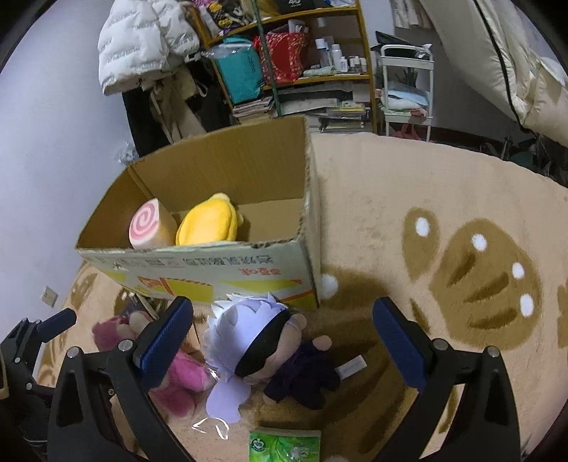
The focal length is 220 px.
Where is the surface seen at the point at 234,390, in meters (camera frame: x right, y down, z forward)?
(-0.039, 0.123, 0.139)

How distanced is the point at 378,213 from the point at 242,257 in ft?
0.598

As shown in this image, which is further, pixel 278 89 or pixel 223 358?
pixel 278 89

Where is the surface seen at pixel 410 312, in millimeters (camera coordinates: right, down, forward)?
(112, 67, 160)

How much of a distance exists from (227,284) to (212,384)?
96mm

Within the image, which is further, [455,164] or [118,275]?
[455,164]

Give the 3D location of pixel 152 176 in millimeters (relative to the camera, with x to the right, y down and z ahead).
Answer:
(-176, -80, 251)

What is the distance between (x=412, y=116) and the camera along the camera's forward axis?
2.004ft

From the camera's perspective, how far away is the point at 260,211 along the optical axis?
269 mm

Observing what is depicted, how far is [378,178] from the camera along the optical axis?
27.3 centimetres

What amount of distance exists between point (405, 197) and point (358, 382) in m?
0.214

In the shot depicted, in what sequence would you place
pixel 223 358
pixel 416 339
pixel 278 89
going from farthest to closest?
pixel 278 89 > pixel 223 358 > pixel 416 339

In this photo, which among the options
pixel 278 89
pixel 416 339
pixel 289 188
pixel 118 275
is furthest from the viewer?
pixel 278 89

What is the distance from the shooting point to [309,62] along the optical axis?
30.63 inches

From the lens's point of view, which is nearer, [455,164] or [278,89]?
[455,164]

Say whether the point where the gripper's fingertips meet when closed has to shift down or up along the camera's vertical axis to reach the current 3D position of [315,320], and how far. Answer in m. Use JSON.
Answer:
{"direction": "down", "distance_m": 0.037}

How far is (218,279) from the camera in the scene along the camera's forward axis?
143mm

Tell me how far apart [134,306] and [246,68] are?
3.113ft

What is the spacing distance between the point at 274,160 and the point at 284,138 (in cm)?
2.9

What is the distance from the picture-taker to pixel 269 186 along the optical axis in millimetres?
256

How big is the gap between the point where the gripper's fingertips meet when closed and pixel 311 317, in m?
0.069

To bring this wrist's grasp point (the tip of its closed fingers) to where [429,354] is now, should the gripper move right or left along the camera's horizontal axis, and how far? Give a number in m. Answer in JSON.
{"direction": "right", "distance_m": 0.052}

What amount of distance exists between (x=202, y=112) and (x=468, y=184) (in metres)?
1.156

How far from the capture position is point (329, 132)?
3.161 feet

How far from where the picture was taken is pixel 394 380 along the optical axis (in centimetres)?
13.1

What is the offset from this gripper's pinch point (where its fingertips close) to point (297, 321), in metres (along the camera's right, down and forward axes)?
(0.009, 0.027, 0.024)

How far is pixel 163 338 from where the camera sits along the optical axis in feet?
0.238
